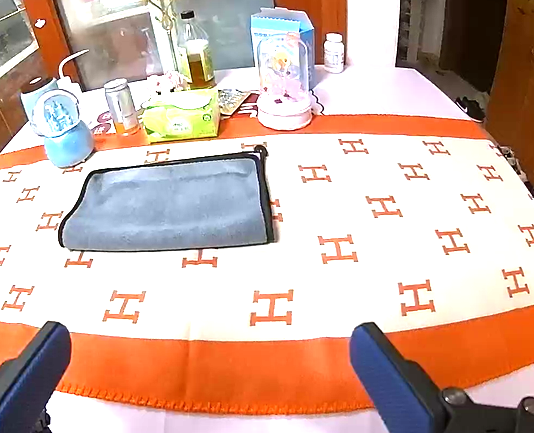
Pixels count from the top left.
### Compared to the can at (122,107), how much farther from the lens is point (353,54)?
Measured from the camera, point (353,54) sits behind the can at (122,107) by 261 mm.

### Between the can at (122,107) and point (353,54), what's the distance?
A straight line from the can at (122,107) to point (353,54) would be 649 mm long.

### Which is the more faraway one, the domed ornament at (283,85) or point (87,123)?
Between point (87,123) and the domed ornament at (283,85), the one that lies farther from the camera is point (87,123).

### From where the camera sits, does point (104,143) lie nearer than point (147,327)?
no

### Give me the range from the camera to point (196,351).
The estimated depth of point (196,351) from the camera is 323 mm.

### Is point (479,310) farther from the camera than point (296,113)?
no

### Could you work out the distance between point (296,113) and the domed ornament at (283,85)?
The Euclidean distance from point (296,113) to the domed ornament at (283,85) measures 56 mm.

